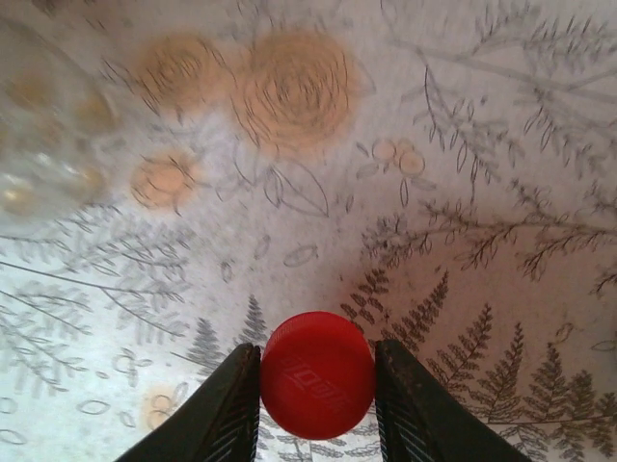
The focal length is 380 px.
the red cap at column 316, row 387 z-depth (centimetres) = 8.9
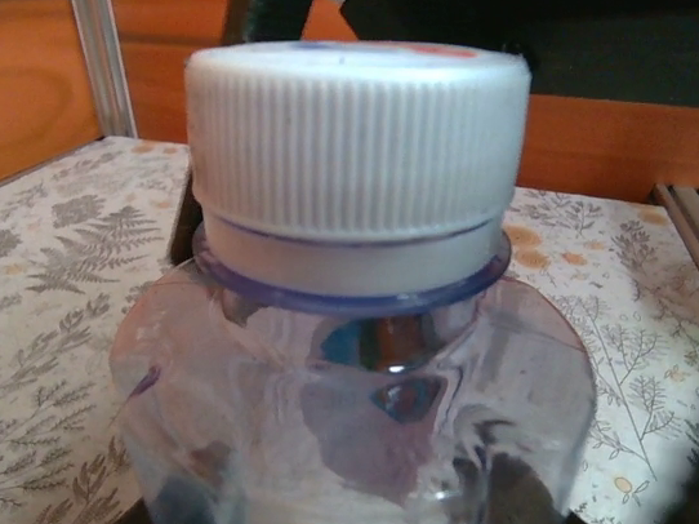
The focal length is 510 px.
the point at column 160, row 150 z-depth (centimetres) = 65.9
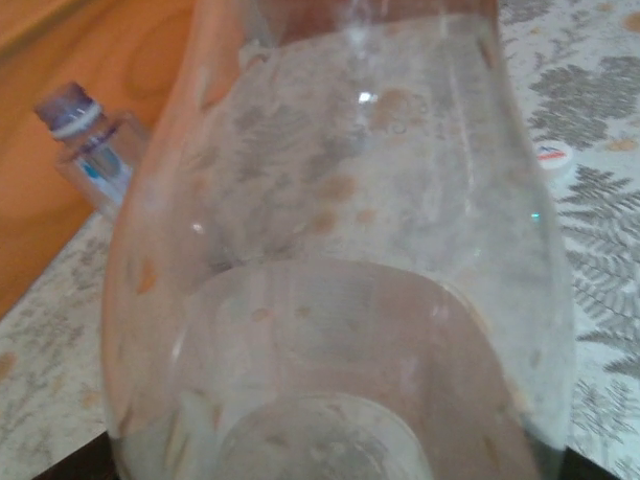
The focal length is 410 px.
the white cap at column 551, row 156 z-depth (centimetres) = 30.4
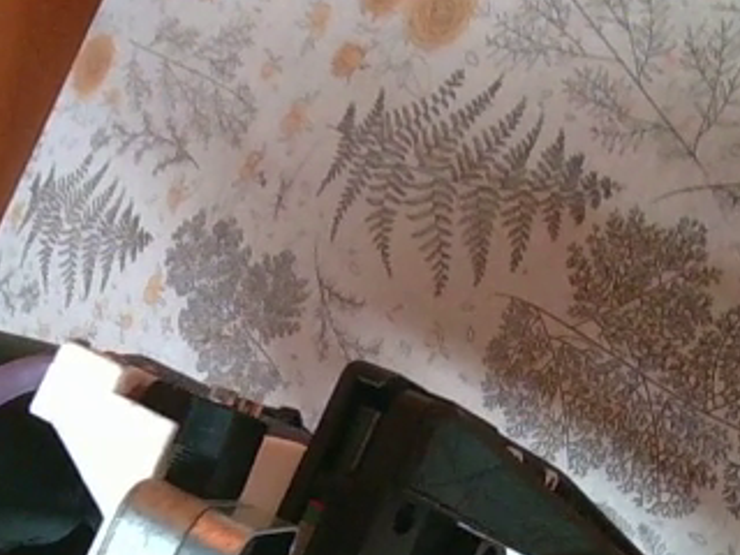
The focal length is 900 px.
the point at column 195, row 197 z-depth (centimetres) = 52.4
